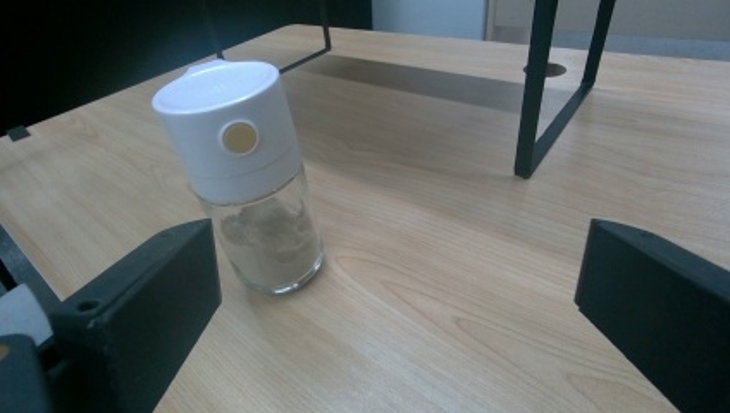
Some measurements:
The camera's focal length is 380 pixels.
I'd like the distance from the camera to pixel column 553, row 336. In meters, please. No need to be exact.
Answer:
It's 0.23 m away.
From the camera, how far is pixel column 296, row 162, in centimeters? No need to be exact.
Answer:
Somewhere near 23 cm.
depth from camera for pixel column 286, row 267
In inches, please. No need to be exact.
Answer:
It's 10 in away.
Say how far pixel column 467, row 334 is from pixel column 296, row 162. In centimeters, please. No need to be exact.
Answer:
Approximately 15 cm.
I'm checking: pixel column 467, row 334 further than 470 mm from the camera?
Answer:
no
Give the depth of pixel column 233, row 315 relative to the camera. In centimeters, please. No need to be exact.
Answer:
Looks like 27 cm.
